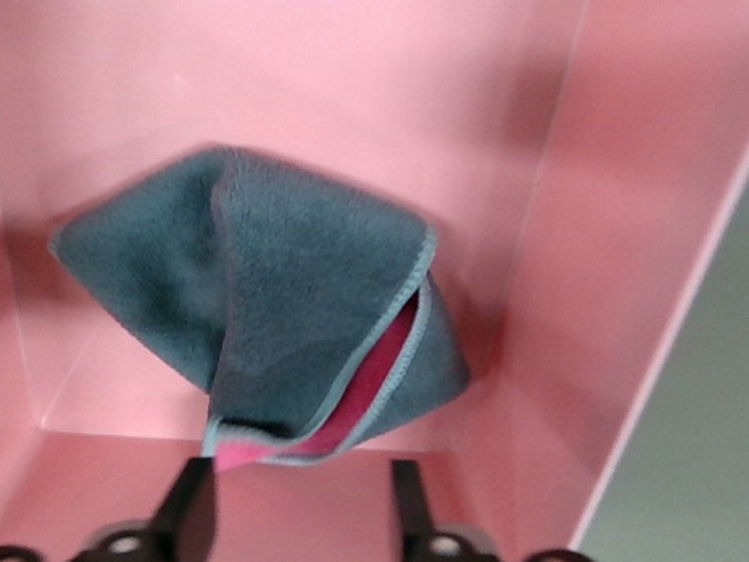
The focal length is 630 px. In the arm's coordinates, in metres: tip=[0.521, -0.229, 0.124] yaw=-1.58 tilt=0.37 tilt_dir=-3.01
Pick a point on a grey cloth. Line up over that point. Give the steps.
Grey cloth: pixel (258, 272)
Spot straight below the gripper: (303, 301)
Error right in the picture: about -0.017 m
Error up in the picture: about 0.016 m
Picture right, in the arm's axes = (cos(yaw), sin(yaw)) = (cos(-1.58), sin(-1.58)) = (-0.009, -1.000)
Picture up, in the arm's axes = (-sin(yaw), cos(yaw)) = (1.000, -0.009)
Move = error right * picture right + error up * picture up = -0.017 * (-0.009, -1.000) + 0.016 * (1.000, -0.009) = (0.016, 0.017) m
Target = tip + move = (0.521, -0.229) + (0.016, 0.017) = (0.537, -0.212) m
Distance to move = sqrt(0.016^2 + 0.017^2) = 0.023 m
Lined up already (within 0.02 m)? 0.023 >= 0.02, so no
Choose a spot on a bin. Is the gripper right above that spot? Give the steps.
Bin: pixel (553, 65)
Spot straight below the gripper: (303, 301)
Error right in the picture: about 0.099 m
Error up in the picture: about 0.086 m
Picture right, in the arm's axes = (cos(yaw), sin(yaw)) = (cos(-1.58), sin(-1.58)) = (-0.009, -1.000)
Picture up, in the arm's axes = (-sin(yaw), cos(yaw)) = (1.000, -0.009)
Move = error right * picture right + error up * picture up = 0.099 * (-0.009, -1.000) + 0.086 * (1.000, -0.009) = (0.085, -0.100) m
Target = tip + move = (0.521, -0.229) + (0.085, -0.100) = (0.606, -0.329) m
Distance to move = sqrt(0.085^2 + (-0.100)^2) = 0.131 m
Lined up (within 0.02 m)? 0.131 >= 0.02, so no
